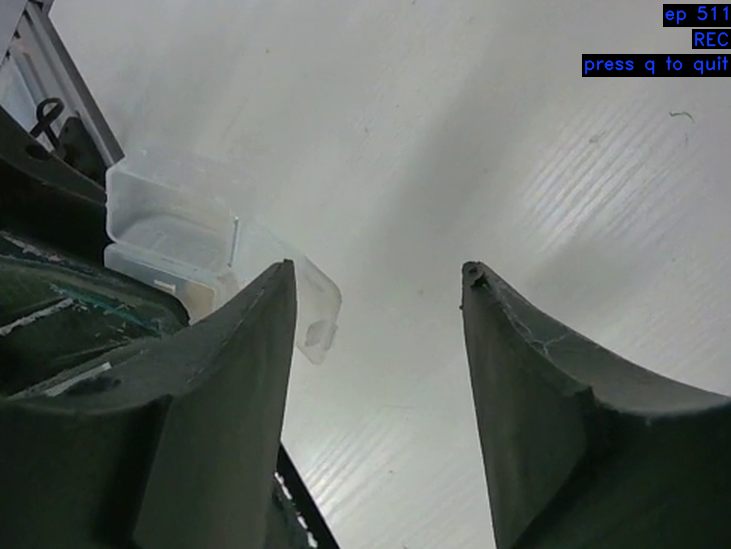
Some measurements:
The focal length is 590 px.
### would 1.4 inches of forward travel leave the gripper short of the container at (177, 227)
No

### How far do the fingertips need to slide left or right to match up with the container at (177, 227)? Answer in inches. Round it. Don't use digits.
Left two inches

